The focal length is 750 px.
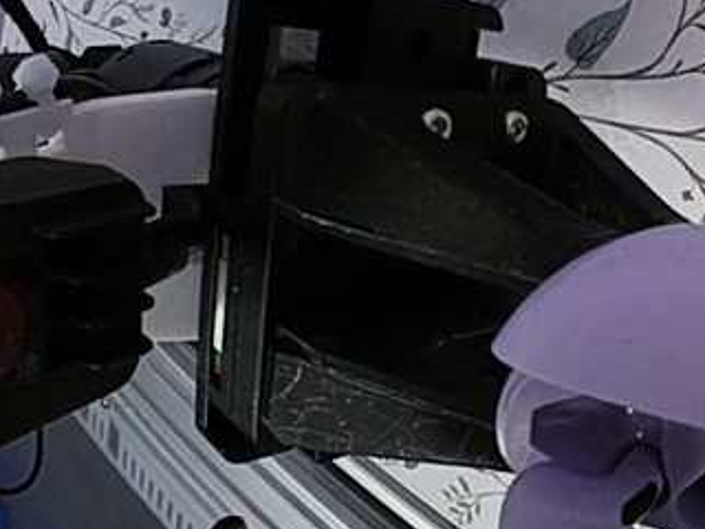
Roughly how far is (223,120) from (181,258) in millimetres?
27

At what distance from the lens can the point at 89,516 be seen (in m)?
0.579

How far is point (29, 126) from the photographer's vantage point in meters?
0.114

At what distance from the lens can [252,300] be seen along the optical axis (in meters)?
0.134

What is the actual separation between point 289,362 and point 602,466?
61mm

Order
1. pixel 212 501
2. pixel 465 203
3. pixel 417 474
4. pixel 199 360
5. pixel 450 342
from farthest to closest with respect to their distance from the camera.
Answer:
pixel 212 501 > pixel 417 474 > pixel 199 360 > pixel 450 342 > pixel 465 203

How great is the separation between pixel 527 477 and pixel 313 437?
0.053 meters

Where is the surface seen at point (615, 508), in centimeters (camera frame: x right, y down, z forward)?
(2.9, 2.8, 8.0)

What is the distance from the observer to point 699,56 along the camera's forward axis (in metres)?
0.221

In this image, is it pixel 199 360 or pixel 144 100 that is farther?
pixel 199 360

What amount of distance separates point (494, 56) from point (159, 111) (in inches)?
6.86

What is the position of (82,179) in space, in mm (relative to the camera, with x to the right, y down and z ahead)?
(-38, -11, 102)

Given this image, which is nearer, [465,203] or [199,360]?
[465,203]

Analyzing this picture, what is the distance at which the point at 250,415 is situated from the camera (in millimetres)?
140

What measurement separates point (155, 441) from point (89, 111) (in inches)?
15.46

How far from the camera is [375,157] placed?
0.113 meters

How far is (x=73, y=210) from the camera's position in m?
0.098

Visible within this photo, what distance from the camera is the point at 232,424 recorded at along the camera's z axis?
0.147 meters

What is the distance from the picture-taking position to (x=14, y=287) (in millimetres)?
92

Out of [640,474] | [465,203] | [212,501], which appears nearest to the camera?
[640,474]

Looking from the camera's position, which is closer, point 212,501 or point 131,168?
point 131,168

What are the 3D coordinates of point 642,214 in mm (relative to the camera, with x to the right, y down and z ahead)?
(47, -7, 117)

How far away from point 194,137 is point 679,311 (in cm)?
10.2
